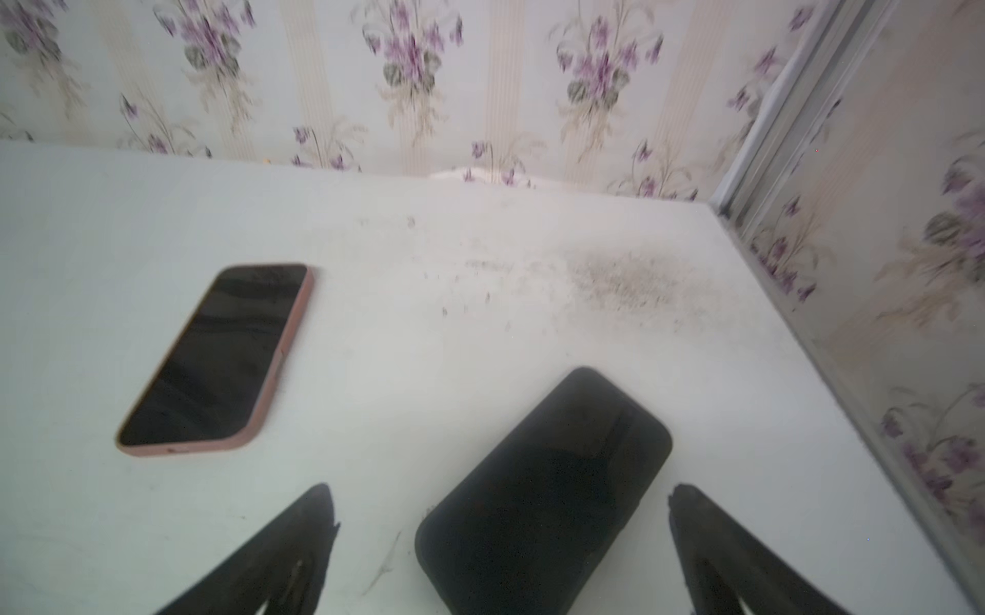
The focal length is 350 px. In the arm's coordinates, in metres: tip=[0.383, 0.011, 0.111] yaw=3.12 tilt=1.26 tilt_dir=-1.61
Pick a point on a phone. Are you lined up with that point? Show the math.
Phone: at (203, 404)
Where the gripper would land, going straight down: (487, 576)
Offset right in the image ≈ -0.176 m
Offset up in the image ≈ 0.077 m
Image right, in the arm's axes = (cos(yaw), sin(yaw)) = (cos(3.12), sin(3.12)) = (-1.000, 0.022)
Image up, in the arm's axes = (-sin(yaw), cos(yaw)) = (-0.022, -1.000)
Move = offset right · image right + offset up · image up = -0.176 · (-1.000, 0.022) + 0.077 · (-0.022, -1.000) = (0.174, -0.081) m
Goal = tip + move = (0.383, 0.011) + (0.174, -0.081) = (0.557, -0.070) m
Distance to move = √(0.174² + (-0.081)²) = 0.192 m
Lined up (within 0.02 m)? 0.192 ≥ 0.02, so no
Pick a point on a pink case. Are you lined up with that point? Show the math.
Pink case: at (207, 445)
Where the gripper would land, going straight down: (487, 576)
Offset right in the image ≈ -0.163 m
Offset up in the image ≈ 0.055 m
Image right, in the arm's axes = (cos(yaw), sin(yaw)) = (cos(3.12), sin(3.12)) = (-1.000, 0.022)
Image up, in the arm's axes = (-sin(yaw), cos(yaw)) = (-0.022, -1.000)
Move = offset right · image right + offset up · image up = -0.163 · (-1.000, 0.022) + 0.055 · (-0.022, -1.000) = (0.162, -0.059) m
Goal = tip + move = (0.383, 0.011) + (0.162, -0.059) = (0.545, -0.048) m
Distance to move = √(0.162² + (-0.059)²) = 0.172 m
Lined up (within 0.02 m)? 0.172 ≥ 0.02, so no
